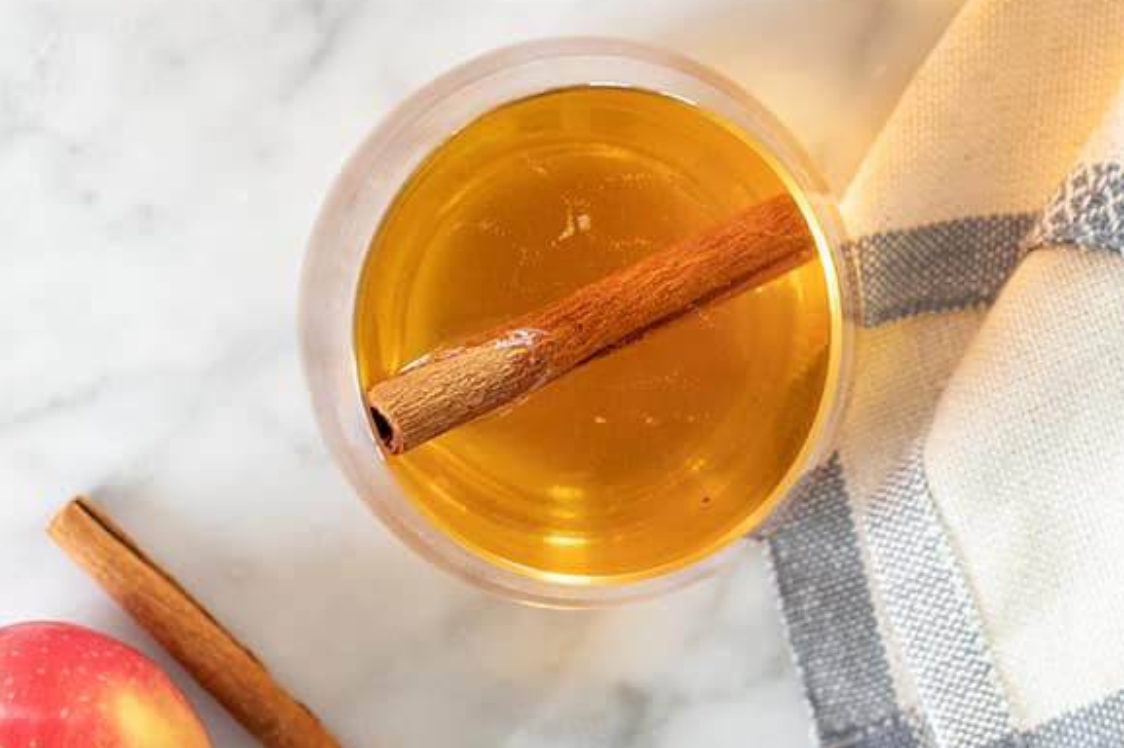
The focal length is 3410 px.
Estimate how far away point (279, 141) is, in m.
0.622
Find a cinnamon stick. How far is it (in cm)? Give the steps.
Position in the image: (587, 326)
Edge pixels: (376, 423), (807, 223)
Apparent span = √((807 - 376)² + (423 - 223)²) = 475 px
True span ≈ 8.0 cm
Depth = focal length · true span / apparent span = 3410 · 8.0 / 475 = 57.4 cm
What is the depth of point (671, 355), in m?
0.596
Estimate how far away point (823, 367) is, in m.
0.595
